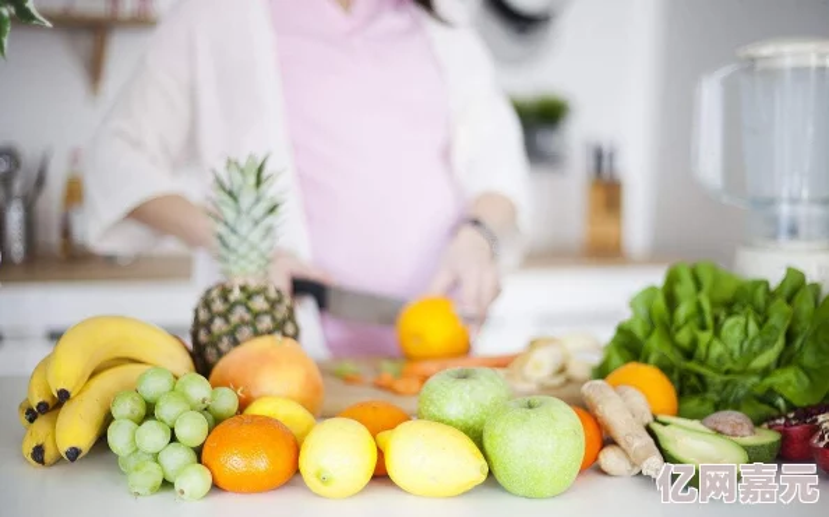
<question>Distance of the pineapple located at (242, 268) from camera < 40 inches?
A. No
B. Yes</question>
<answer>A</answer>
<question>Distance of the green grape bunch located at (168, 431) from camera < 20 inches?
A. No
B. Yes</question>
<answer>A</answer>
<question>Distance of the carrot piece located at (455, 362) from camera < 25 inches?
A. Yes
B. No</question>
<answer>B</answer>
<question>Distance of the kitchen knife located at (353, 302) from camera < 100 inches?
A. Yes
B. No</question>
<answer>A</answer>
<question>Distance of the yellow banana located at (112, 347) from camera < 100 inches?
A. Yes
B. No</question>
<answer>A</answer>
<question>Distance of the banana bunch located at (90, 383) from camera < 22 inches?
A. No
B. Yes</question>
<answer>A</answer>
